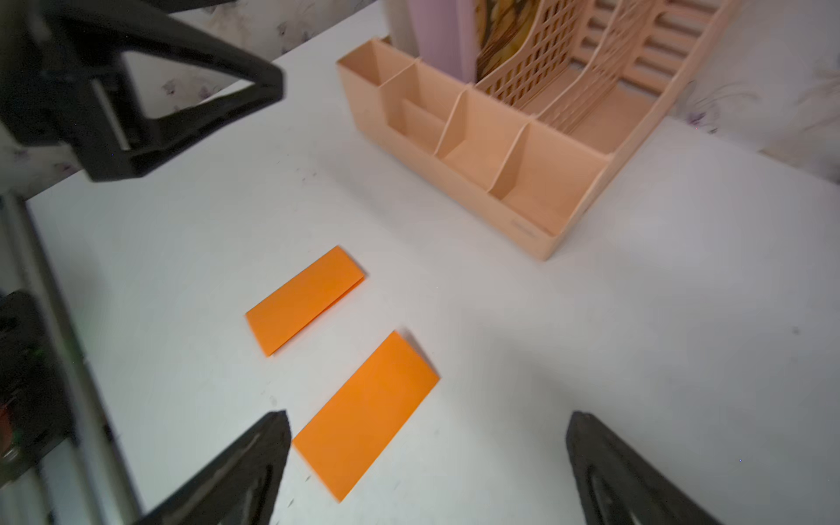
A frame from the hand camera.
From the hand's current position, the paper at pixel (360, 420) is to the left.
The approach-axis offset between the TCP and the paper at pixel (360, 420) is 10.9 centimeters.
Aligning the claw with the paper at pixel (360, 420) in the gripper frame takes 5.6 centimeters to the left and 14.3 centimeters down.
